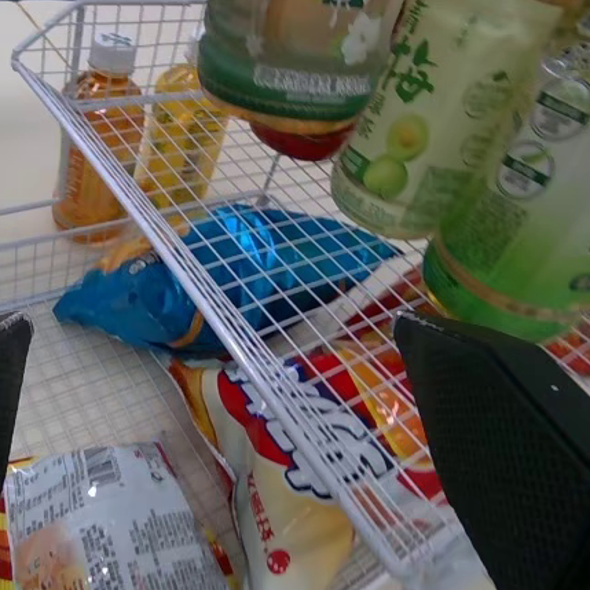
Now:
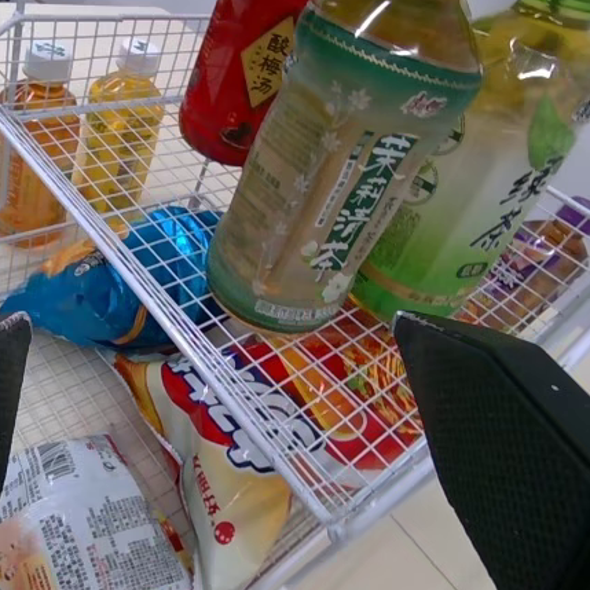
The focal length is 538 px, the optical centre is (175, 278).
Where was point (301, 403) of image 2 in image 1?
[372, 425]
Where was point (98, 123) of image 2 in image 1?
[161, 114]
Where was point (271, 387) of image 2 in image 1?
[338, 404]
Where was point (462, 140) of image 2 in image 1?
[589, 125]
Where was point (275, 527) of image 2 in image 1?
[337, 559]
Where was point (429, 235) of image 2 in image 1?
[536, 239]
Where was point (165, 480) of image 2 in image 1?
[218, 496]
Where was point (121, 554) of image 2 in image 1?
[164, 575]
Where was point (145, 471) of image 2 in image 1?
[196, 484]
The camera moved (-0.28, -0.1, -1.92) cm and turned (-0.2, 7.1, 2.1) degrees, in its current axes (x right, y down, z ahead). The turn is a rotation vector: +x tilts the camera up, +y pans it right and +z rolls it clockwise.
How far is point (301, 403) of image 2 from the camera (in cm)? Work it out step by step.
Same point in image 1: (372, 425)
Lens distortion: small
With the camera's turn undone = (372, 425) rotated by (0.2, -7.1, -2.1) degrees = (304, 412)
Shift in y = 412 − 403 = 9 px, too small to triangulate
Depth by eye ≈ 25.7 cm
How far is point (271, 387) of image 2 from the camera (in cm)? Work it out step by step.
Same point in image 1: (338, 404)
Lens distortion: small
With the camera's turn undone = (338, 404) rotated by (0.2, -7.1, -2.1) degrees = (272, 394)
Shift in y = 394 − 387 = 7 px, too small to triangulate
Depth by eye ≈ 26.2 cm
